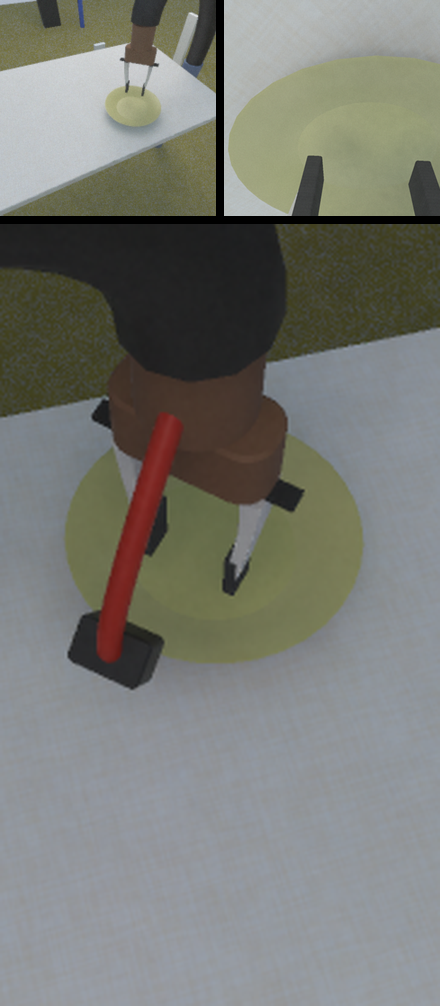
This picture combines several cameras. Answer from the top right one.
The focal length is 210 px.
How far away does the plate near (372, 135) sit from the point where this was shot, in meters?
approx. 0.159 meters
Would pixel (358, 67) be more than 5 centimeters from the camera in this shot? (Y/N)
Y
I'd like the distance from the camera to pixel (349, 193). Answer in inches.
approx. 8.5 inches
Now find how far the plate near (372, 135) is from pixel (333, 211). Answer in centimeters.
approx. 11.3 centimeters
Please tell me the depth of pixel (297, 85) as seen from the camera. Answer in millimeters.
approx. 112 millimeters
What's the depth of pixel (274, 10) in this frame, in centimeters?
approx. 10.9 centimeters
